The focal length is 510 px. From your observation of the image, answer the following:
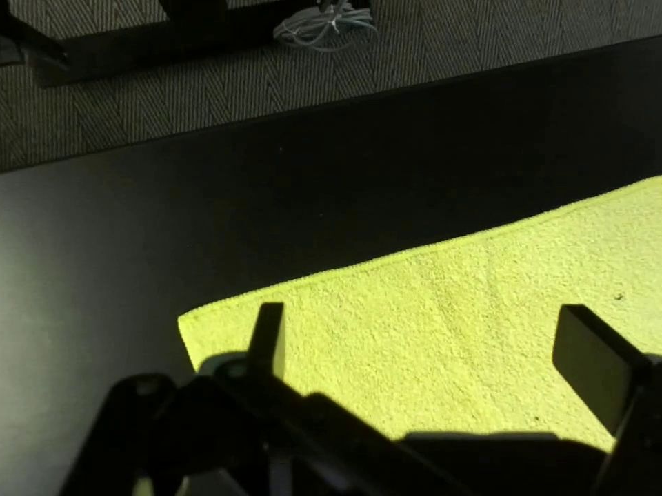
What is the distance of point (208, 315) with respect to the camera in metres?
0.328

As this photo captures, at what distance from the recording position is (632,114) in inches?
13.59

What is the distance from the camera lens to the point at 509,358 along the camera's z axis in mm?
363

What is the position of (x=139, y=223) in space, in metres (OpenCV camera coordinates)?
(-0.118, -0.015, 0.310)

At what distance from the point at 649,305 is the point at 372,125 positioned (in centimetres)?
24.5

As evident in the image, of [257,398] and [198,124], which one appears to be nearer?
[257,398]

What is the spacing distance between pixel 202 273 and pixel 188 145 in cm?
8.0

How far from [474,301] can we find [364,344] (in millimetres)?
81

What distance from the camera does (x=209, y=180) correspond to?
0.311 m

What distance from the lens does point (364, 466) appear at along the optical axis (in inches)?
3.11

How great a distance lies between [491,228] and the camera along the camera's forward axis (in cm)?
34.6

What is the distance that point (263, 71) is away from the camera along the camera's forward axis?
1081mm

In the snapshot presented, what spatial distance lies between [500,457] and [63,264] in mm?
294

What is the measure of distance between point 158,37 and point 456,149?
784 mm

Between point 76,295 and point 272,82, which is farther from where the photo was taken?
point 272,82

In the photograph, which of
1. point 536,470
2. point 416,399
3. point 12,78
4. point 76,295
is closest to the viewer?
point 536,470

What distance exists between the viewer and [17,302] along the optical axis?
0.309 meters

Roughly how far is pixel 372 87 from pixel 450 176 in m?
0.847

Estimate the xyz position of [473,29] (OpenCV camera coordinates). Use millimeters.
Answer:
(315, -486, 1128)

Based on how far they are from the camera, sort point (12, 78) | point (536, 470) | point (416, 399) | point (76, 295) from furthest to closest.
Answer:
point (12, 78) > point (416, 399) > point (76, 295) > point (536, 470)

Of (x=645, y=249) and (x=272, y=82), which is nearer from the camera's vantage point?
(x=645, y=249)

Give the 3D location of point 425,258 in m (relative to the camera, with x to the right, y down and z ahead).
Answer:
(0.063, 0.007, 0.339)

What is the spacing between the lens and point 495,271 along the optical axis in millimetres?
348
